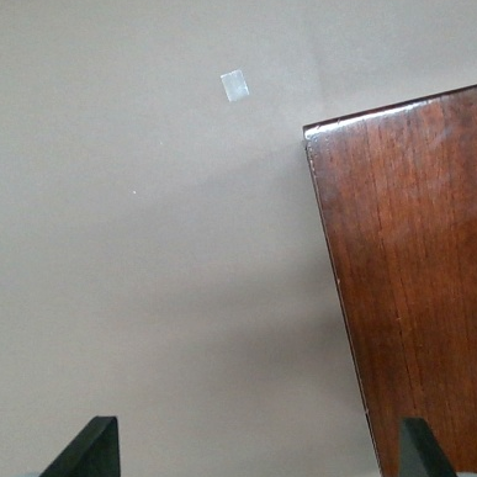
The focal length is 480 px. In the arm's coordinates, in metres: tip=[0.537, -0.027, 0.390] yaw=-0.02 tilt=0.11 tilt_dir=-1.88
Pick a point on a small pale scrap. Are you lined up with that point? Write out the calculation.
Small pale scrap: at (234, 85)
Where the gripper would land: (292, 235)
Gap right in the picture ≈ -0.059 m
Gap up in the picture ≈ 0.168 m
Picture right, in the arm's axes = (cos(yaw), sin(yaw)) = (cos(-0.02), sin(-0.02)) = (1.000, -0.020)
Picture up, in the arm's axes = (-sin(yaw), cos(yaw)) = (0.020, 1.000)
Move = gap right × picture right + gap up × picture up = -0.059 × (1.000, -0.020) + 0.168 × (0.020, 1.000) = (-0.056, 0.169) m
Target = tip + move = (0.537, -0.027) + (-0.056, 0.169) = (0.481, 0.142) m
Length of the move = √((-0.056)² + 0.169²) = 0.178 m
Lined up (within 0.02 m)? 0.178 ≥ 0.02, so no
